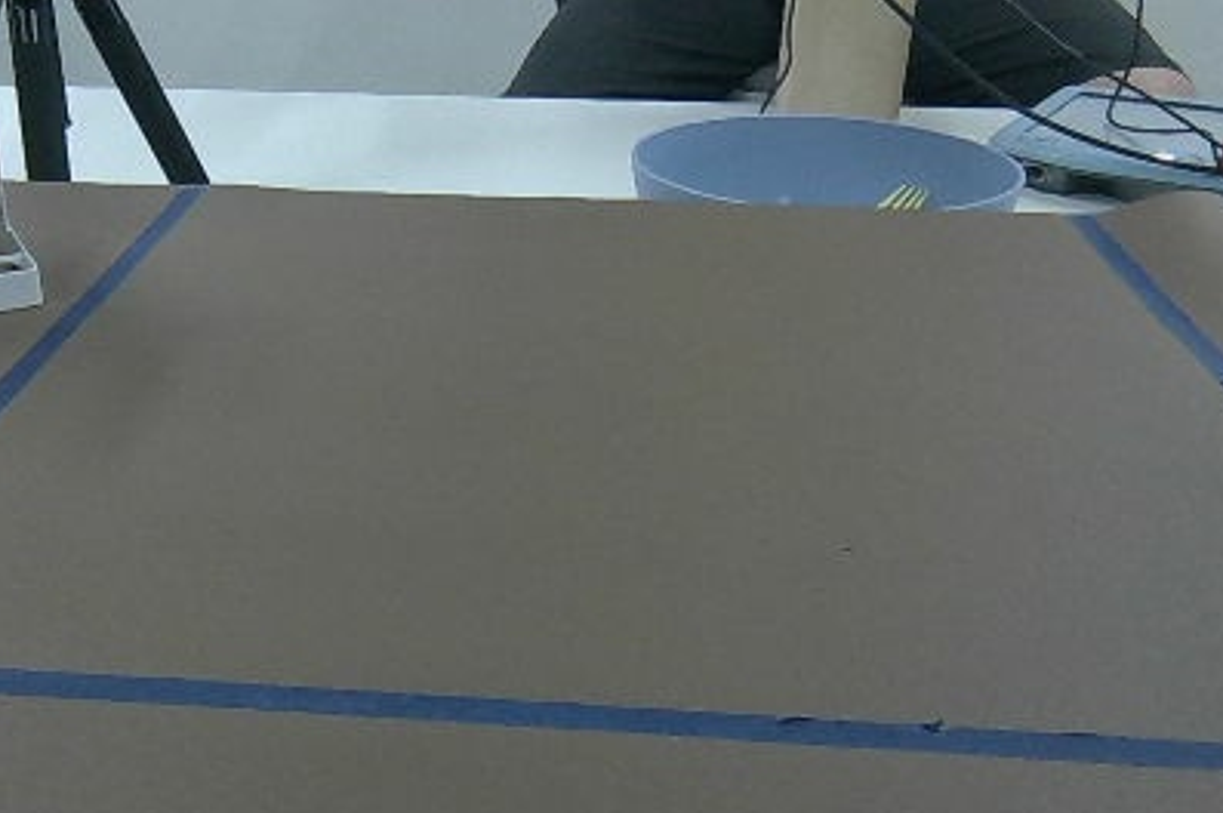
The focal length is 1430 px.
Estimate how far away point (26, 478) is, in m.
0.418
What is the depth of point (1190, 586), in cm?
36.7
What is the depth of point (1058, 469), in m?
0.423
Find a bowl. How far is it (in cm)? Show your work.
Pixel: (740, 158)
Opposite edges: (633, 155), (1021, 166)
Span in pixels = sqrt((1021 - 633)^2 + (166 - 155)^2) = 388 px
Actual span ≈ 19.9 cm
Depth = focal length * actual span / span in pixels = 1430 * 19.9 / 388 = 73.3 cm
